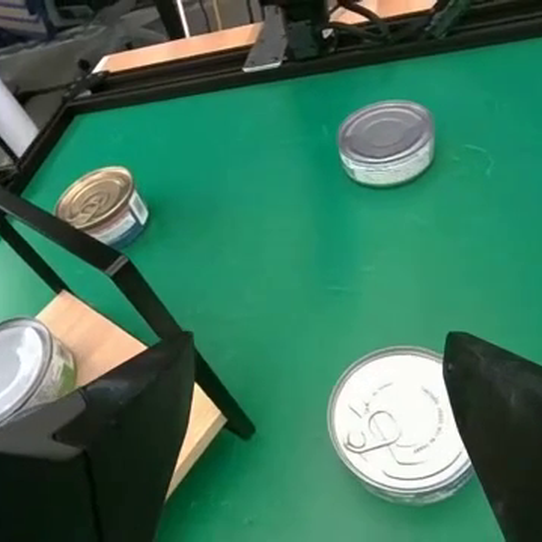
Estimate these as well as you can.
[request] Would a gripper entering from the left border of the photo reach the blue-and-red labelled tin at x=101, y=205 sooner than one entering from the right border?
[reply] Yes.
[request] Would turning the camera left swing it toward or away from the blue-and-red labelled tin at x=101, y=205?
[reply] Toward.
